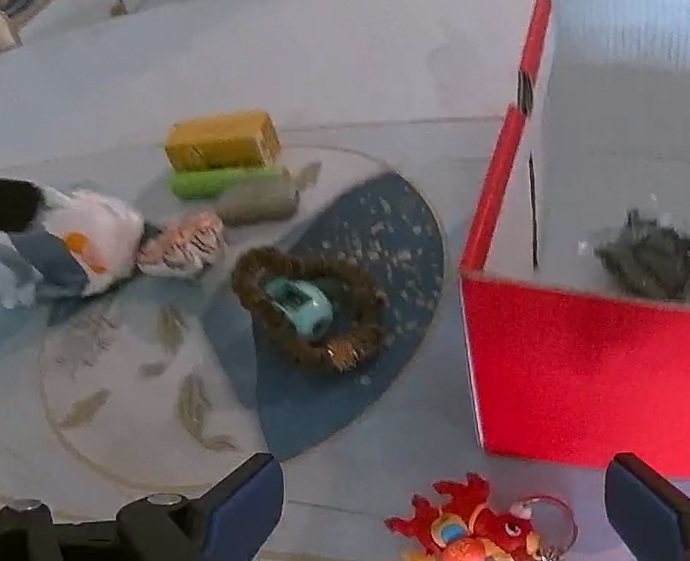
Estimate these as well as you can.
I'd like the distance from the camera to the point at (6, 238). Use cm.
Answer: 37.4 cm
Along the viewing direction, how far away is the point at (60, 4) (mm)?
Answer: 905 mm
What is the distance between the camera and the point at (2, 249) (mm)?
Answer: 374 mm
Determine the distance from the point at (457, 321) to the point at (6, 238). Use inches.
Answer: 11.4 in
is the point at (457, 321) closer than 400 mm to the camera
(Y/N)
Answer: Y
